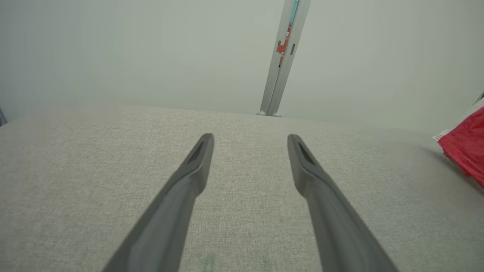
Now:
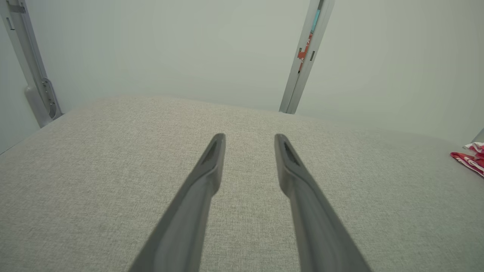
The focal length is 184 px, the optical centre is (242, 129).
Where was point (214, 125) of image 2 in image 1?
[176, 141]
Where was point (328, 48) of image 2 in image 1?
[308, 40]
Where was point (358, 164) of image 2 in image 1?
[352, 179]
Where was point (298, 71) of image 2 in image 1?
[279, 66]
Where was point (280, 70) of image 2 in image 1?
[258, 66]
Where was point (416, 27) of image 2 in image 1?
[398, 16]
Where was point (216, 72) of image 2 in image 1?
[188, 71]
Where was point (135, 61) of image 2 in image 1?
[92, 61]
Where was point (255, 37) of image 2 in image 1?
[229, 30]
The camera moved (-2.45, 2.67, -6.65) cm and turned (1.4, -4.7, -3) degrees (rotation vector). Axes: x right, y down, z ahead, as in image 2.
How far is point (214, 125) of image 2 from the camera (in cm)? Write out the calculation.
Match in image 1: (176, 141)
Lens distortion: small
Without the rotation = (176, 141) rotated by (-1.4, 4.7, 3) degrees = (192, 142)
Disparity in x = 192 - 214 = -22 px
Pixels from centre = 192 - 242 = -50 px
Depth = (focal length * move right - pixels from centre * move ahead) / disparity = (184 * (-2.45) - (-50) * (-6.65)) / (-22) = (-450.8 - 332.5) / (-22) = -783.3 / (-22) = 35.6 cm
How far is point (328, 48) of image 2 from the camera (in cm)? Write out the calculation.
Match in image 1: (308, 40)
Lens distortion: small
Without the rotation = (308, 40) rotated by (-1.4, 4.7, 3) degrees = (329, 47)
Disparity in x = 329 - 328 = 1 px, too small to triangulate
Estimated depth ~ 67.2 cm
